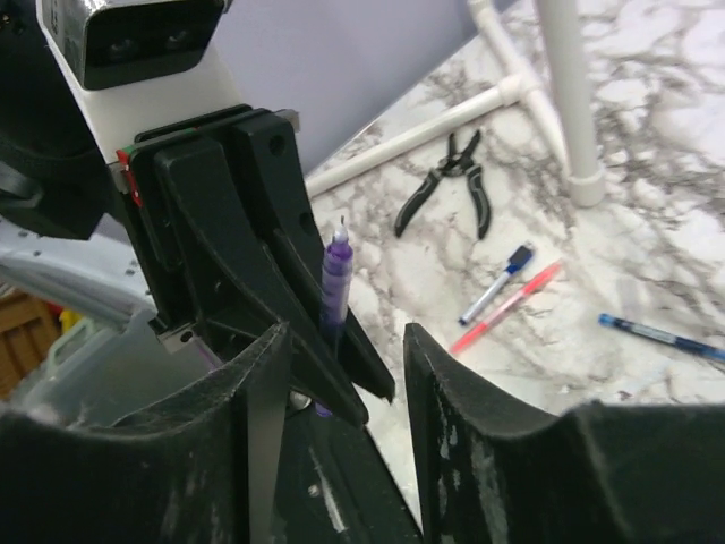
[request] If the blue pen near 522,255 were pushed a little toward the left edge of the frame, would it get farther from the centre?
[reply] No.
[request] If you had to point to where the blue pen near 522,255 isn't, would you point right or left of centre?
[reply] Left.
